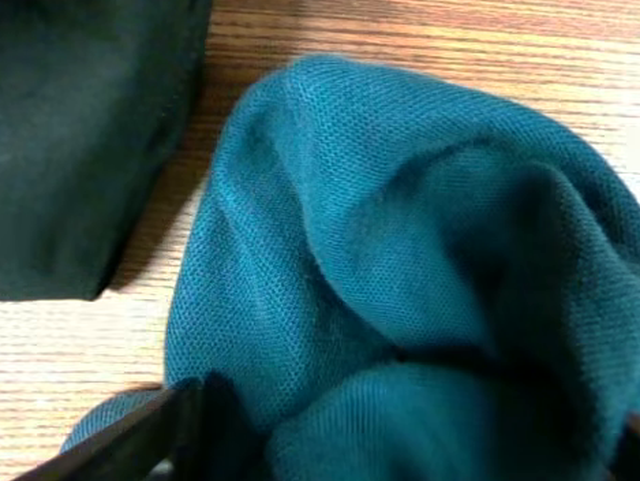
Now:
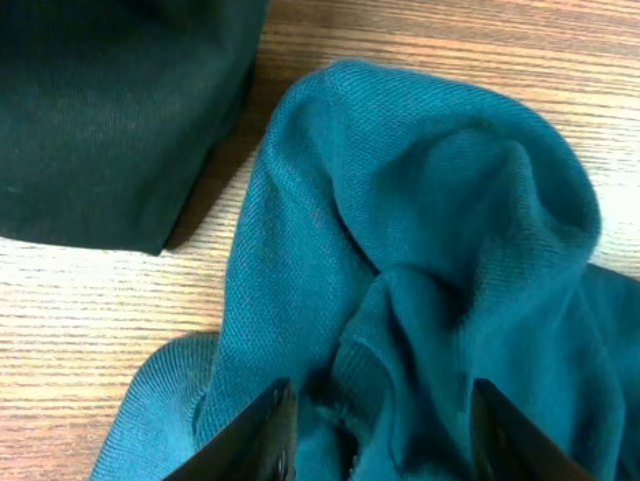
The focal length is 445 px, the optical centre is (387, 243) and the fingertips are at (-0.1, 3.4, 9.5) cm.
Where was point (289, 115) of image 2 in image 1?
[245, 127]
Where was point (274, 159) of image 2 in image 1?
[227, 183]
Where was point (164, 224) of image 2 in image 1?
[91, 270]
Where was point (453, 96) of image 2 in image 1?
[454, 105]
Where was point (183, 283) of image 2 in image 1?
[134, 328]
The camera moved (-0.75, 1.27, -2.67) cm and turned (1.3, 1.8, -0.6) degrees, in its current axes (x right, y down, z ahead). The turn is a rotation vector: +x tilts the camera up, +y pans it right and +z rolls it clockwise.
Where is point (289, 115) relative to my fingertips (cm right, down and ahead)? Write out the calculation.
In image 1: (245, 127)
Lens distortion: small
Corrected for the turn = (245, 127) rotated by (-1.3, -1.8, 0.6) degrees = (231, 135)
Shift in x = 231 - 289 = -58 px
Pixels from centre = 231 - 387 = -156 px
Depth = (focal length * move right - pixels from centre * move ahead) / shift = (445 * (-0.75) - (-156) * (-2.67)) / (-58) = (-333.75 - 416.52) / (-58) = -750.27 / (-58) = 12.9 cm
Right of the camera = (x - centre x) * depth / focal length = (289 - 387) * 12.9 / 445 = -2.8 cm
Down from the camera = (y - centre y) * depth / focal length = (115 - 243) * 12.9 / 445 = -3.7 cm
From the fingertips = (right, down, depth) - fingertips = (-2.8, -3.7, 12.9) - (-0.1, 3.4, 9.5) = (-2.7, -7.1, 3.4) cm
Would closing now pinch that exact spot? no
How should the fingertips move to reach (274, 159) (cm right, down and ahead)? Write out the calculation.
In image 1: (227, 183)
Lens distortion: small
Corrected for the turn = (227, 183) rotated by (-1.3, -1.8, 0.6) degrees = (212, 191)
Shift in x = 212 - 274 = -62 px
Pixels from centre = 212 - 387 = -175 px
Depth = (focal length * move right - pixels from centre * move ahead) / shift = (445 * (-0.75) - (-175) * (-2.67)) / (-62) = (-333.75 - 467.25) / (-62) = -801 / (-62) = 12.9 cm
Right of the camera = (x - centre x) * depth / focal length = (274 - 387) * 12.9 / 445 = -3.3 cm
Down from the camera = (y - centre y) * depth / focal length = (159 - 243) * 12.9 / 445 = -2.4 cm
From the fingertips = (right, down, depth) - fingertips = (-3.3, -2.4, 12.9) - (-0.1, 3.4, 9.5) = (-3.2, -5.8, 3.4) cm
Would closing now pinch that exact spot? no
